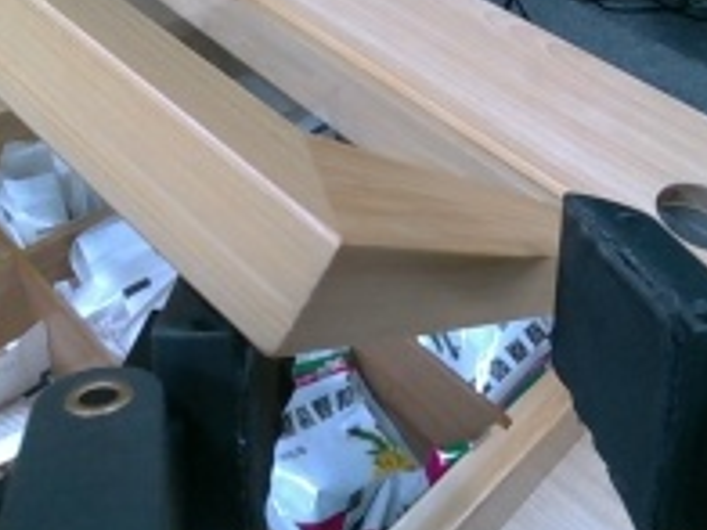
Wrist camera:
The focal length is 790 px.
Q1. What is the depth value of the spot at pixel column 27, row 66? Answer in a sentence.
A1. In this image, the depth of the spot at pixel column 27, row 66 is roughly 8.9 cm.

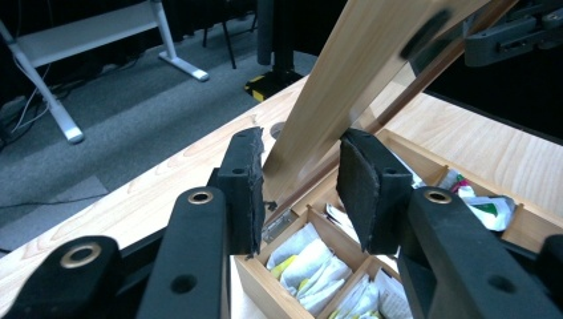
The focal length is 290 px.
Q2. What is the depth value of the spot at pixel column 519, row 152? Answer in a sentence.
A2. In this image, the depth of the spot at pixel column 519, row 152 is roughly 41.7 cm.

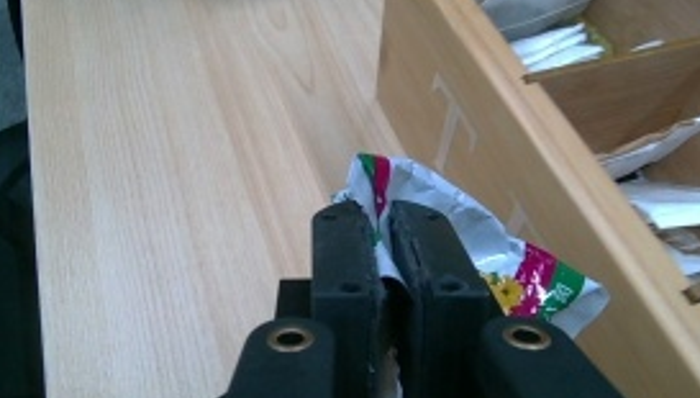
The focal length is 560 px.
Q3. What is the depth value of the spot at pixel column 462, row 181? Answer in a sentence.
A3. In this image, the depth of the spot at pixel column 462, row 181 is roughly 19.2 cm.

